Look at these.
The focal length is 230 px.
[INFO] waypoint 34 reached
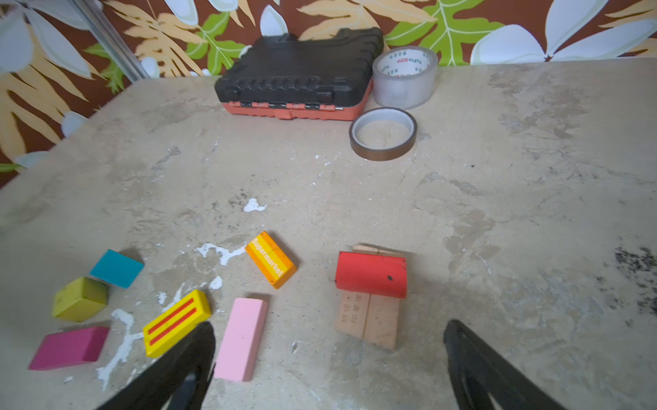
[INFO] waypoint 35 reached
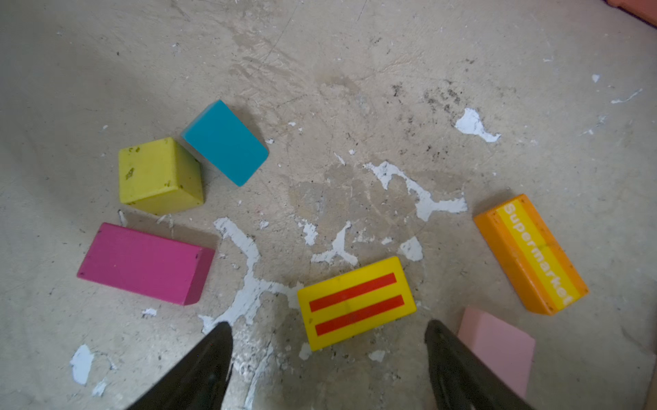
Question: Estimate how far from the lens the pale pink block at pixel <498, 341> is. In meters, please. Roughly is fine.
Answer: 0.12 m

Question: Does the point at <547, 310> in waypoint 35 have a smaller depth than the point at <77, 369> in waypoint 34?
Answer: yes

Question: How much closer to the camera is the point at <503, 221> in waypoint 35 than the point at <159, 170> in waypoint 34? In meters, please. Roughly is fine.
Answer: 0.26 m

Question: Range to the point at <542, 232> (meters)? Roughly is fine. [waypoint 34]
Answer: 0.22 m

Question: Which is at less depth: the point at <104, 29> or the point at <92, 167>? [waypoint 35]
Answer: the point at <92, 167>

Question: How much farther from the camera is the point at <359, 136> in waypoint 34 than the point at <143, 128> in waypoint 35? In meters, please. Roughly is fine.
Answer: 0.18 m

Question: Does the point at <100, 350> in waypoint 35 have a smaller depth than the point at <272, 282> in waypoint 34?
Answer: yes

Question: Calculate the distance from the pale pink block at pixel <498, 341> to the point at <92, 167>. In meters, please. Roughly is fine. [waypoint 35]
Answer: 0.26 m

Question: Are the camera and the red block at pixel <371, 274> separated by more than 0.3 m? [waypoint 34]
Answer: no

